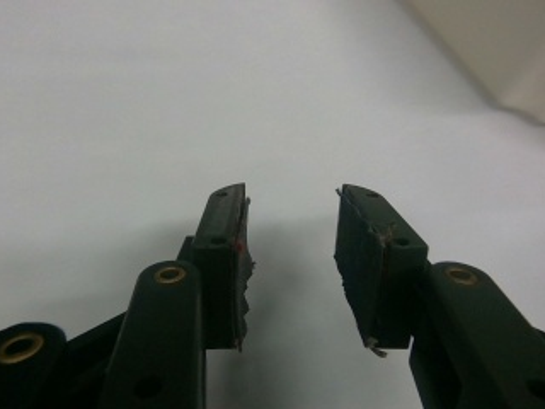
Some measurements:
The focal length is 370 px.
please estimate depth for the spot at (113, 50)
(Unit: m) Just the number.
0.184
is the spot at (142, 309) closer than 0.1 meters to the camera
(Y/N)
Y
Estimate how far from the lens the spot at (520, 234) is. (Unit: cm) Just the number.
15.2
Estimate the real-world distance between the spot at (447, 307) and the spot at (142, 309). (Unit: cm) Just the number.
5.2
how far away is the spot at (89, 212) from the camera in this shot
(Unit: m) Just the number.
0.131
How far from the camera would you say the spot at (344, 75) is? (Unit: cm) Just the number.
19.7
